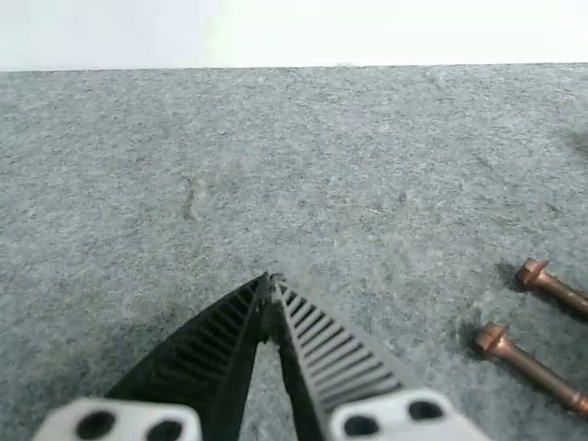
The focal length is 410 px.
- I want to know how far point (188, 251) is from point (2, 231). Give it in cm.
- Best guess: 12.9 centimeters.
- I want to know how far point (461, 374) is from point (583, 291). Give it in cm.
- Best guess: 9.2 centimeters.
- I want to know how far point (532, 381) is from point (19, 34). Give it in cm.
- Best guess: 51.9 centimeters.
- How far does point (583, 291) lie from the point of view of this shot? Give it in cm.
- About 22.8 centimeters from the camera.
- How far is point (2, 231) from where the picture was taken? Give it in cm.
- About 27.3 centimeters from the camera.
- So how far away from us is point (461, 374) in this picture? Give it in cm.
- Maybe 19.8 centimeters.
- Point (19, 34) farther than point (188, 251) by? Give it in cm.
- By about 16.0 centimeters.
